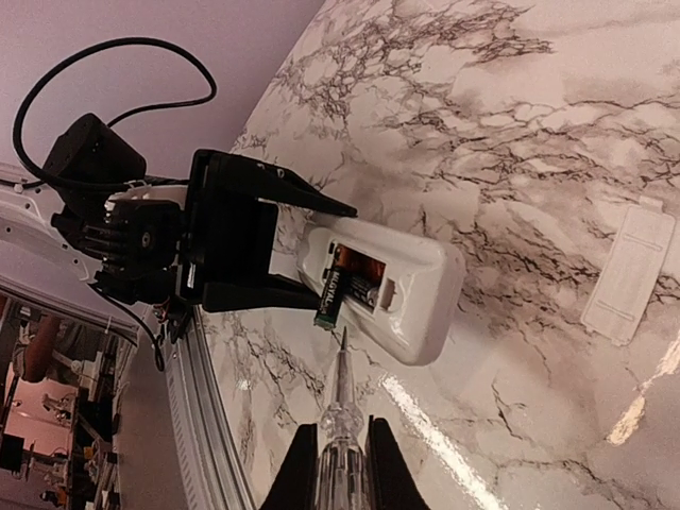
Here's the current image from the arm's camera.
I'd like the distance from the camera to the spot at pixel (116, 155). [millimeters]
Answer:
217
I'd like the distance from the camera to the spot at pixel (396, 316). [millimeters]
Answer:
134
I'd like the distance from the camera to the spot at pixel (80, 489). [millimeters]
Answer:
2030
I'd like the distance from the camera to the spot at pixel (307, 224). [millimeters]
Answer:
223
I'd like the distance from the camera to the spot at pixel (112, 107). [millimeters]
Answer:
571
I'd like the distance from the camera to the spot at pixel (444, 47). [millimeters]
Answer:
256
